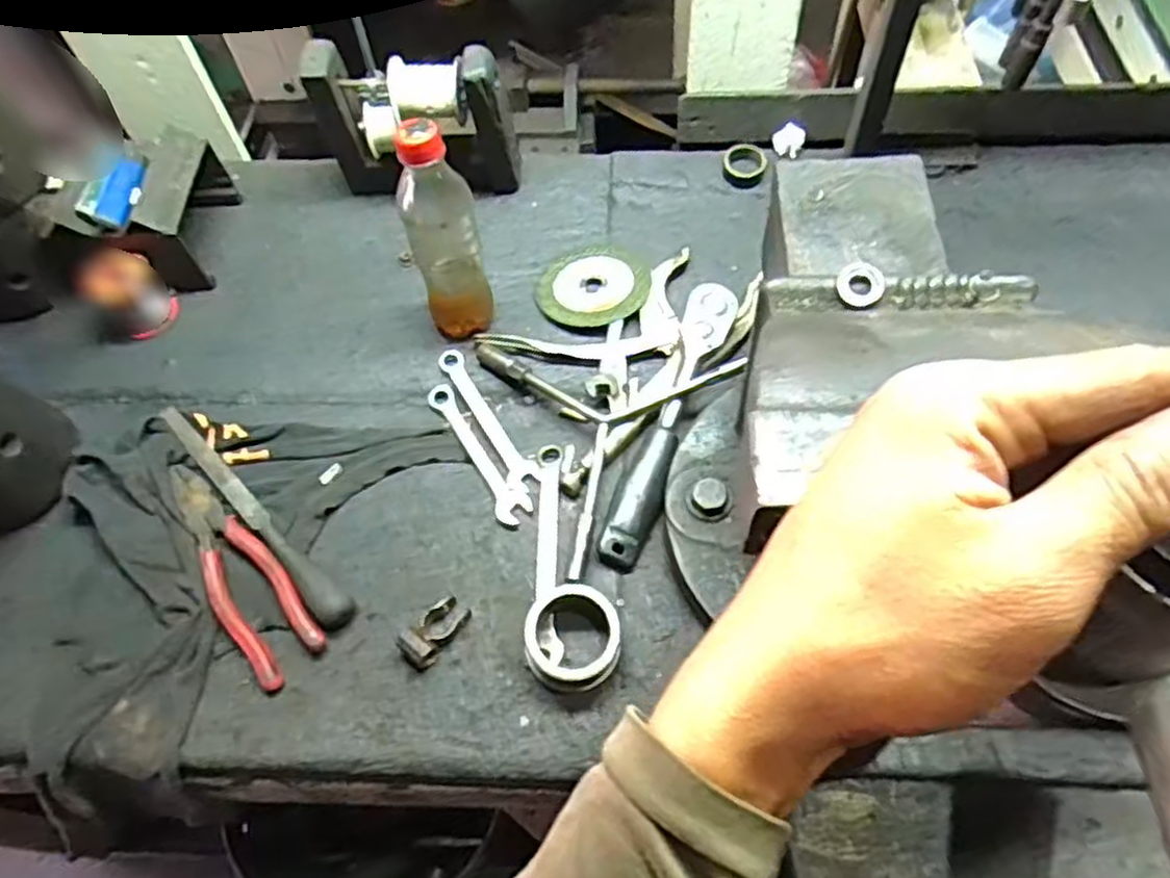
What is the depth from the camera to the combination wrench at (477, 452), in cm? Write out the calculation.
Edge pixels: (437, 385), (520, 524)
Physical size across the view ≈ 12.7 cm
Apparent size = √((520 − 437)² + (524 − 385)²) = 162 px
Focal length ≈ 780 px
Distance from the camera = focal length × physical size ÷ apparent size = 780 × 12.7 ÷ 162 = 61.1 cm
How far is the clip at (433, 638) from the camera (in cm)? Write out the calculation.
Edge pixels: (456, 598), (405, 660)
Physical size across the view ≈ 5.5 cm
Apparent size = √((456 − 405)² + (660 − 598)²) = 80 px
Distance from the camera = focal length × physical size ÷ apparent size = 780 × 5.5 ÷ 80 = 53.6 cm
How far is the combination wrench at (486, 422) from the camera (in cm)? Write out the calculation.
Edge pixels: (443, 352), (527, 477)
Physical size across the view ≈ 12.1 cm
Apparent size = √((527 − 443)² + (477 − 352)²) = 151 px
Distance from the camera = focal length × physical size ÷ apparent size = 780 × 12.1 ÷ 151 = 62.5 cm
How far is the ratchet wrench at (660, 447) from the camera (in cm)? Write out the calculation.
Edge pixels: (720, 284), (609, 566)
Physical size across the view ≈ 23.2 cm
Apparent size = √((720 − 609)² + (566 − 284)²) = 303 px
Distance from the camera = focal length × physical size ÷ apparent size = 780 × 23.2 ÷ 303 = 59.7 cm
